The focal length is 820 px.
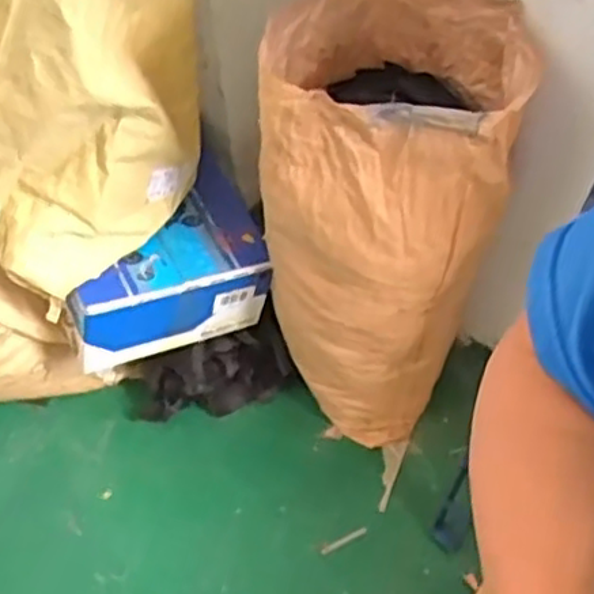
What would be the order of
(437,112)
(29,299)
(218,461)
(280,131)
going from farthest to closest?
(218,461) → (29,299) → (280,131) → (437,112)

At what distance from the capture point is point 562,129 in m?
1.206

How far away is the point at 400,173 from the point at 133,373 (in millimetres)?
736

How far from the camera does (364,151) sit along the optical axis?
3.438 feet

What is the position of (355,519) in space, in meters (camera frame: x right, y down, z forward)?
(0.105, 0.402, 1.471)

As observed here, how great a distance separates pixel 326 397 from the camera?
1.496 m

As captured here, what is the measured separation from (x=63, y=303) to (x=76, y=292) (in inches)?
1.86

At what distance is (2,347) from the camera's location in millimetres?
1383

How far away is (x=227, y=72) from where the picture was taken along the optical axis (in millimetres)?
1459

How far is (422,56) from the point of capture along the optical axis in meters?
1.240

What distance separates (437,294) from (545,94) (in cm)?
32.5

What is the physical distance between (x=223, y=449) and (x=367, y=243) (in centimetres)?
54.9

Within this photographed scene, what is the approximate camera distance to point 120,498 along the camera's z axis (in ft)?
4.823

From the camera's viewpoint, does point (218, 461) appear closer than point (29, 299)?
No

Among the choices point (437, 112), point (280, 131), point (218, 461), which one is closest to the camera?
point (437, 112)

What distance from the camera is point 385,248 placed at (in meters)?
1.165

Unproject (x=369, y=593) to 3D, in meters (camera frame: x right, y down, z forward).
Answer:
(0.124, 0.509, 1.396)

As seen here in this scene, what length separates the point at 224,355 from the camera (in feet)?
5.017

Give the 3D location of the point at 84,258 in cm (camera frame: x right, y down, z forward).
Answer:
(-32.2, -5.8, 127.9)

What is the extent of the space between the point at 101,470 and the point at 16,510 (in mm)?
152

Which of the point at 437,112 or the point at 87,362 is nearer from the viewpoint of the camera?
the point at 437,112

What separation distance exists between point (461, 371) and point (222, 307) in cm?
46.0

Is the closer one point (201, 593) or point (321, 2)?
point (321, 2)
